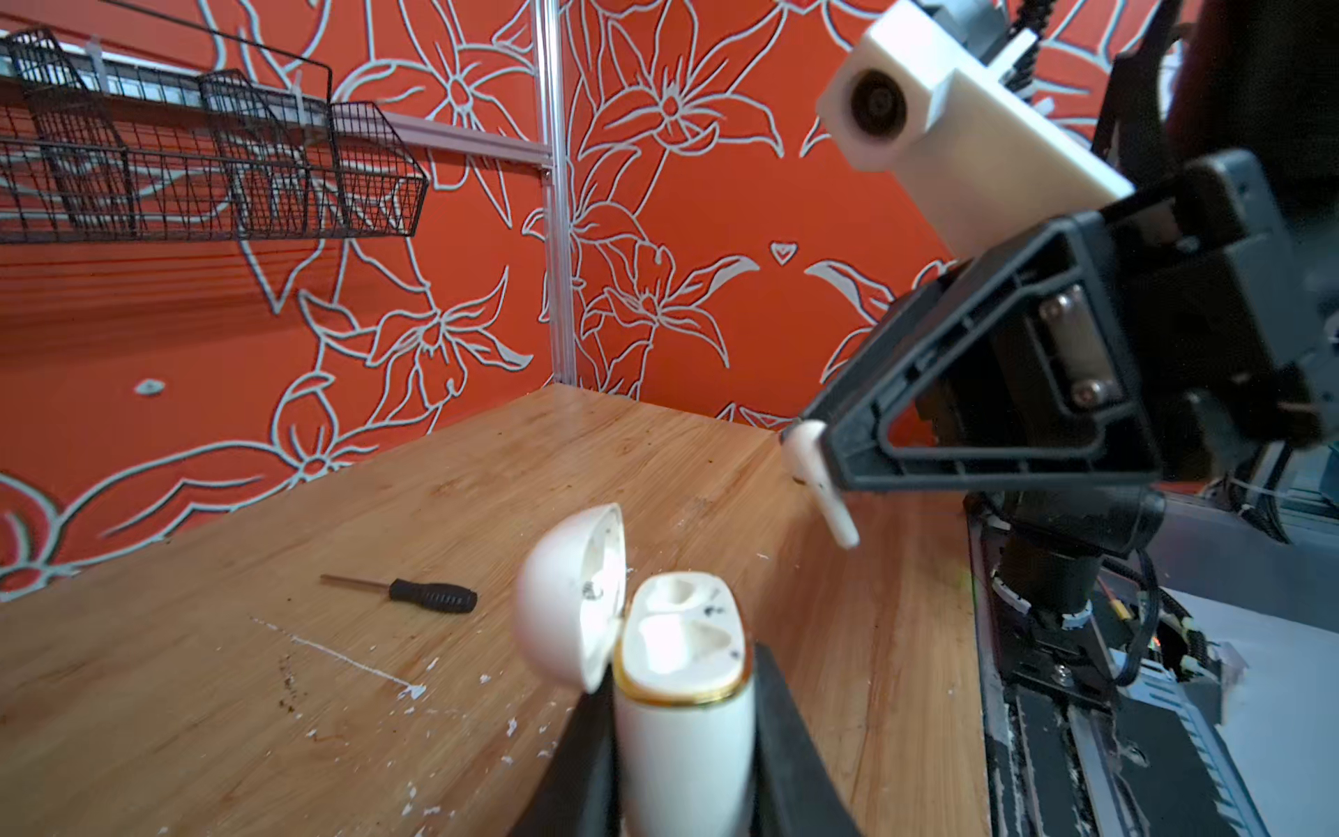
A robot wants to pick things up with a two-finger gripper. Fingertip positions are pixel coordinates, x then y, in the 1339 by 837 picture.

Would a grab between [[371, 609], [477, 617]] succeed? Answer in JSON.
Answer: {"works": false, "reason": "slips"}

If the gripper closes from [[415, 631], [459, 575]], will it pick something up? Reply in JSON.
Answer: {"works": true}

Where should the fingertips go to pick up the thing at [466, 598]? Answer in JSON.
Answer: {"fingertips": [[384, 596], [481, 607]]}

